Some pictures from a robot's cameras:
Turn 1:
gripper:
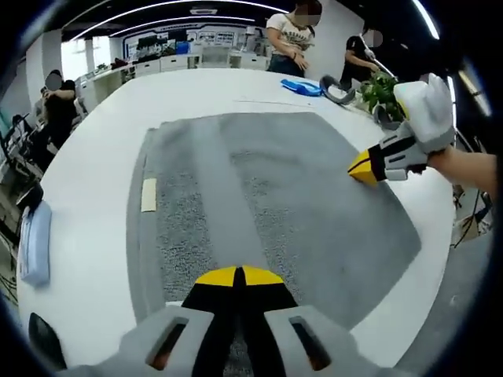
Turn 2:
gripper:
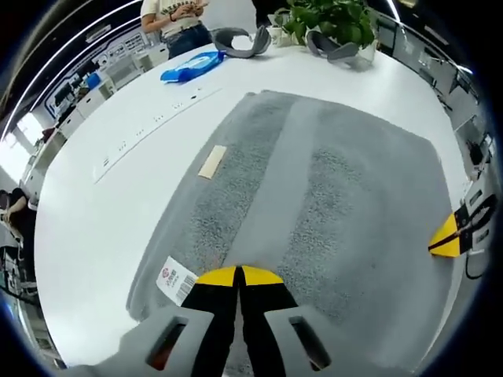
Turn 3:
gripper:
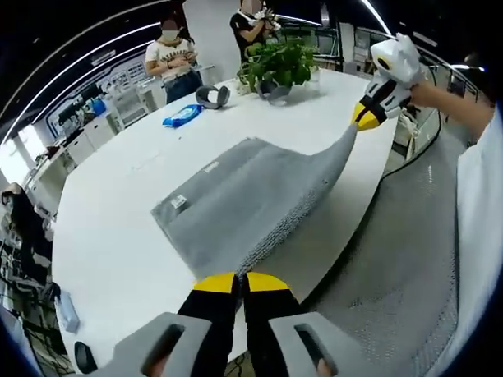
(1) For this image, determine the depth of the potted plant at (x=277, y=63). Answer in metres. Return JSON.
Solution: {"result_m": 0.598}
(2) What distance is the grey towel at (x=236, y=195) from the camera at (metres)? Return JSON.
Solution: {"result_m": 0.345}
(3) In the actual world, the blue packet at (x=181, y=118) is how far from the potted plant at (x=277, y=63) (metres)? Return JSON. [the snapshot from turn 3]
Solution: {"result_m": 0.476}
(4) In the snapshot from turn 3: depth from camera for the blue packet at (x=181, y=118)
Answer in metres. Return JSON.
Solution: {"result_m": 0.644}
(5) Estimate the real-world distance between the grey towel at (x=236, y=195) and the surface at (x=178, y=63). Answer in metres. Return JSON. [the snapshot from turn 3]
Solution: {"result_m": 1.294}
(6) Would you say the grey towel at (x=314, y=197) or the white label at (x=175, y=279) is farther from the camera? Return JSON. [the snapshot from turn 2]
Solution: {"result": "grey towel"}
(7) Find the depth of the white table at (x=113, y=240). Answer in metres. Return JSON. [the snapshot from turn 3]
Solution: {"result_m": 0.306}
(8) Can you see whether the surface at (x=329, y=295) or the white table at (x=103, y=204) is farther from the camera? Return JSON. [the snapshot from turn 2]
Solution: {"result": "white table at (x=103, y=204)"}
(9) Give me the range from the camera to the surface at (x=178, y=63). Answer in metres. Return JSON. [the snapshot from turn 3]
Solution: {"result_m": 0.997}
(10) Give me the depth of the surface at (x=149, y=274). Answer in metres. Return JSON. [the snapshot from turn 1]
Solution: {"result_m": 0.105}
